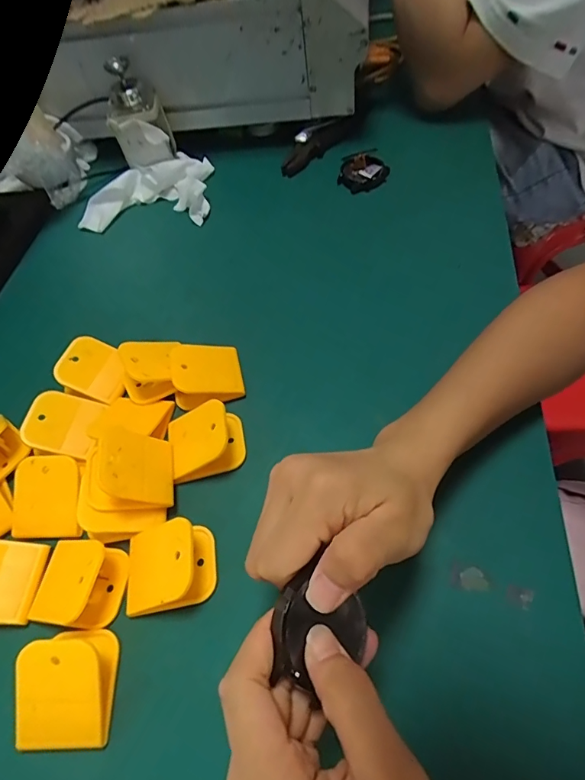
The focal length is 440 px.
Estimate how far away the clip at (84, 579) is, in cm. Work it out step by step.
Endpoints: (95, 540), (64, 627)
Real size ≈ 5.6 cm
Size in the image = √((95 - 64)² + (627 - 540)²) = 92 px
Depth = focal length · real size / size in the image = 440 · 5.6 / 92 = 26.8 cm
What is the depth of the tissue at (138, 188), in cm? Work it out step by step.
Endpoints: (82, 216), (210, 207)
Real size ≈ 14.4 cm
Size in the image = √((210 - 82)² + (216 - 207)²) = 128 px
Depth = focal length · real size / size in the image = 440 · 14.4 / 128 = 49.5 cm
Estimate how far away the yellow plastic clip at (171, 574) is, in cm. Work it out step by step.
Endpoints: (170, 519), (170, 610)
Real size ≈ 5.6 cm
Size in the image = 610 - 519 = 91 px
Depth = focal length · real size / size in the image = 440 · 5.6 / 91 = 27.1 cm
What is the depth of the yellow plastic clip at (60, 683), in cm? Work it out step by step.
Endpoints: (66, 631), (66, 749)
Real size ≈ 6.5 cm
Size in the image = 749 - 631 = 118 px
Depth = focal length · real size / size in the image = 440 · 6.5 / 118 = 24.2 cm
